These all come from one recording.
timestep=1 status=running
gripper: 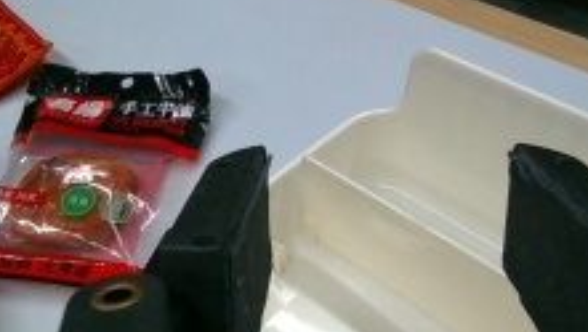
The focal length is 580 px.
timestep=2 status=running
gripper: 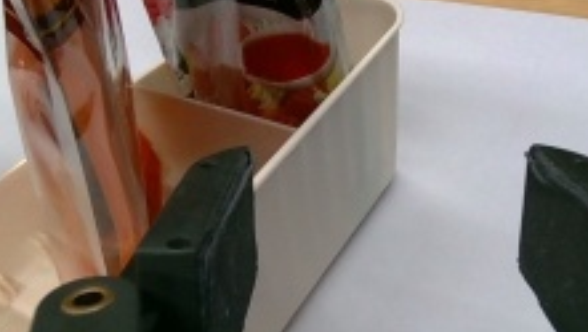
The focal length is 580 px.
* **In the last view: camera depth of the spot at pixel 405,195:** 0.288 meters
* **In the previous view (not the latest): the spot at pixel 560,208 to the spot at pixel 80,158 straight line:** 0.288 meters
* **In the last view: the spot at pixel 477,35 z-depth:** 0.385 meters
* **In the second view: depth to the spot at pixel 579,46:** 0.357 meters
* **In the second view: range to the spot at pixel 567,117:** 0.310 meters
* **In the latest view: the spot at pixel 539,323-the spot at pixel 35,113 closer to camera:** the spot at pixel 35,113
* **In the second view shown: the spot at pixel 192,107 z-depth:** 0.272 meters
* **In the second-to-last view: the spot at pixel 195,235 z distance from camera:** 0.075 meters
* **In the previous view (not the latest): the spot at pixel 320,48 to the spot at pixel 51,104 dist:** 0.184 meters
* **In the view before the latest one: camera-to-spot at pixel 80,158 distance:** 0.323 meters
